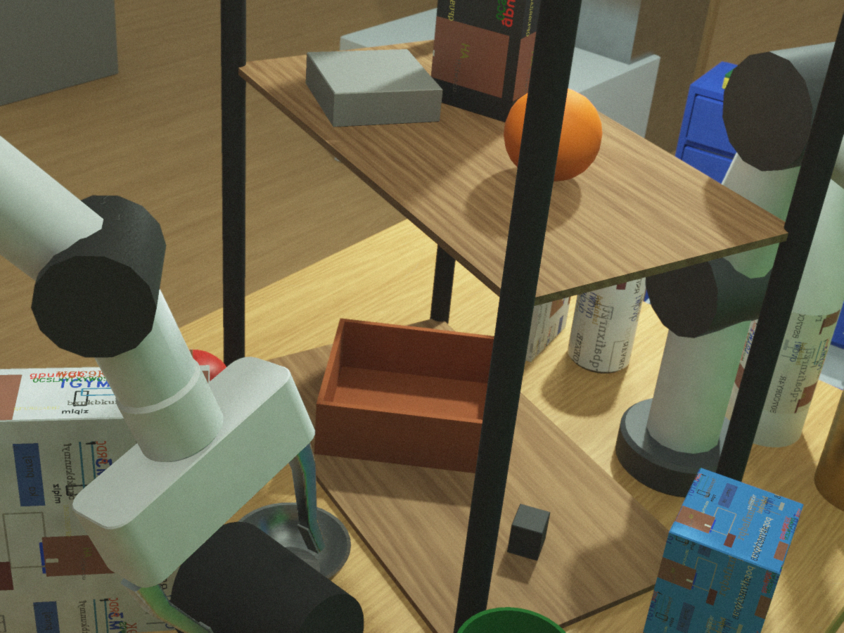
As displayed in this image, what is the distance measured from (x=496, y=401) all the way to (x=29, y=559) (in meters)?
0.351

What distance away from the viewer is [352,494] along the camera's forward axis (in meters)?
1.010

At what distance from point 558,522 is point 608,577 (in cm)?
7.2

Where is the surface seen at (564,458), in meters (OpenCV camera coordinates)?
(0.131, 0.130, 1.076)

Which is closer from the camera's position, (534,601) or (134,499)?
(134,499)

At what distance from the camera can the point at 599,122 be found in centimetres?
81.9

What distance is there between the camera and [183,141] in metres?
3.055

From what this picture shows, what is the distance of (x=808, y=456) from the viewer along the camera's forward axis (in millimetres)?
1119

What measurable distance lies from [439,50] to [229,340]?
36.3cm

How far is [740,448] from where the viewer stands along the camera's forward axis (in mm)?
896

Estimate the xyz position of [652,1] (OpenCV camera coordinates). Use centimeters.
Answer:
(55.3, -75.7, 281.1)

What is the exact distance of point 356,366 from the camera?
1.165 meters

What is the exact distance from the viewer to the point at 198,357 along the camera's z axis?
41.61 inches

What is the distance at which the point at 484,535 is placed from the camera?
2.553 ft

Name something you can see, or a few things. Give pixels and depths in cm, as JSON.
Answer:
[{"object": "box", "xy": [373, 87], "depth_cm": 89.3}, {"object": "can", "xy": [606, 326], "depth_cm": 117.6}]

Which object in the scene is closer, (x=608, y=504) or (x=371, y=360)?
(x=608, y=504)

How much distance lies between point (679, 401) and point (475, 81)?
33.5 centimetres

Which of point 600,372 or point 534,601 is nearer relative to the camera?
point 534,601
